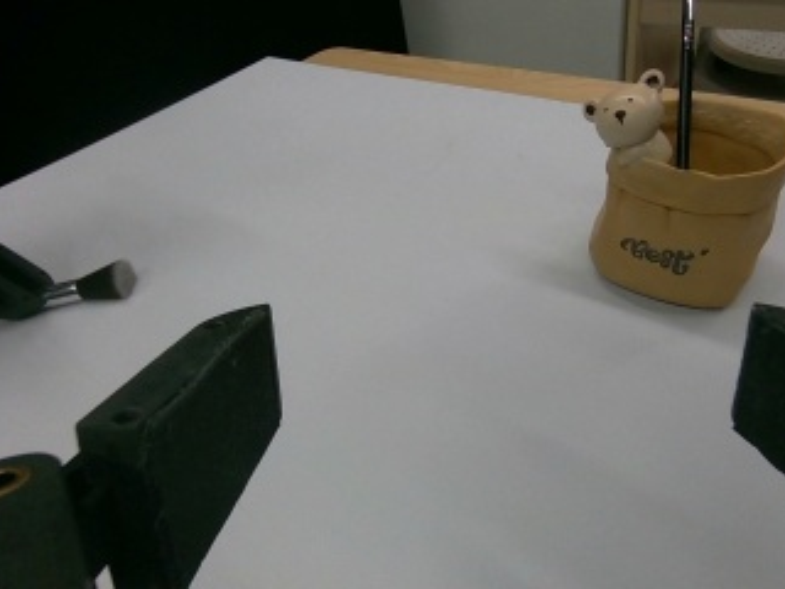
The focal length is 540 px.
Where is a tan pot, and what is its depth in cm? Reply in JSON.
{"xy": [685, 222], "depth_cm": 22.7}
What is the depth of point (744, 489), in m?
0.195
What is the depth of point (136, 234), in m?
0.393
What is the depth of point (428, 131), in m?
0.445
